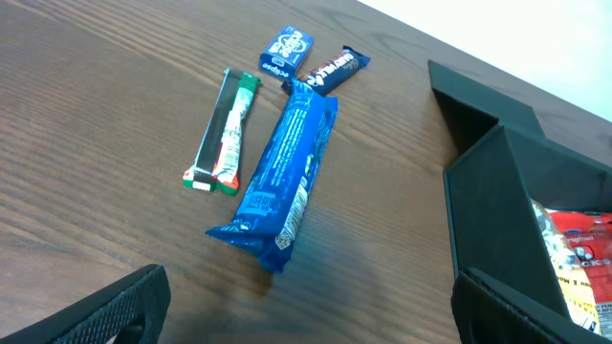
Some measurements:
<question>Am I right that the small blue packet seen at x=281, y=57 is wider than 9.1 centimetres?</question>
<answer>No.</answer>
